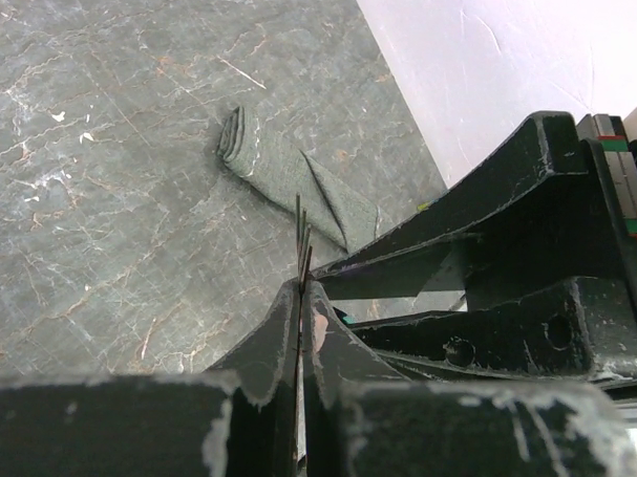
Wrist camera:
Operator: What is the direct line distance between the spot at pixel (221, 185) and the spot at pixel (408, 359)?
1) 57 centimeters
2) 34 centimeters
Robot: 2)
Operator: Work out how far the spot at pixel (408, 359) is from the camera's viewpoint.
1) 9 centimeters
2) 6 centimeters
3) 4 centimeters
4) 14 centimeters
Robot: 4)
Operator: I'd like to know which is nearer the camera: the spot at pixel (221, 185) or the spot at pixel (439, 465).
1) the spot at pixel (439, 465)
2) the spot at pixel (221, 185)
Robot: 1)
